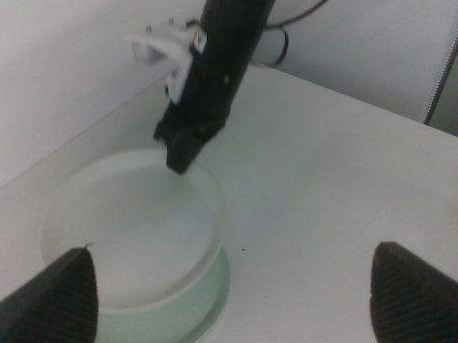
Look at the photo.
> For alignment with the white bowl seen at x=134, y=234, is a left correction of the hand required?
Yep
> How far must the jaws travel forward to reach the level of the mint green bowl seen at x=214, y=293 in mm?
Around 352 mm
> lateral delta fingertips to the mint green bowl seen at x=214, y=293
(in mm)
Left 9 mm
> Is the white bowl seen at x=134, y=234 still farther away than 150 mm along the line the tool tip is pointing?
Yep
